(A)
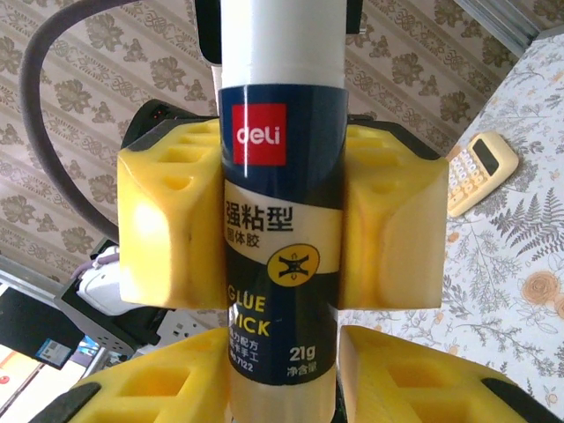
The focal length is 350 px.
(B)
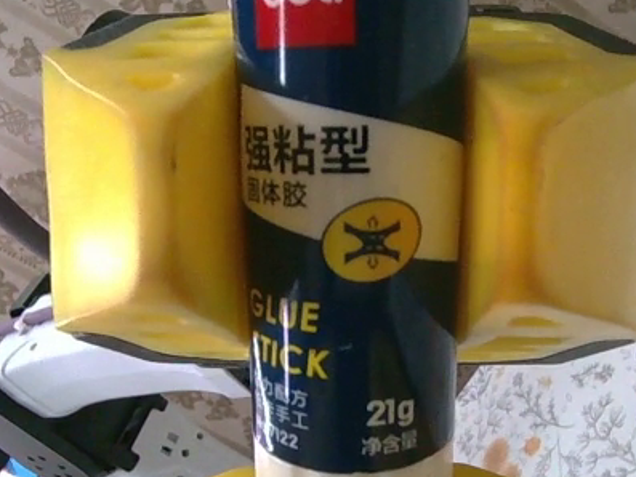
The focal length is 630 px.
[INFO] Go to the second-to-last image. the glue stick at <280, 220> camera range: 0.061 m
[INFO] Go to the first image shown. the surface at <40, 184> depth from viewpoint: 0.733 m
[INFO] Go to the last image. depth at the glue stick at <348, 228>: 0.060 m
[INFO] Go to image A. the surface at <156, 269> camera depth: 0.056 m
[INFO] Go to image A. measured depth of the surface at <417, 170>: 0.068 m
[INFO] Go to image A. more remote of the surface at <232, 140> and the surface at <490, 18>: The surface at <490, 18>
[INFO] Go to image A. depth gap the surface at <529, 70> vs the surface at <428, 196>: 0.550 m
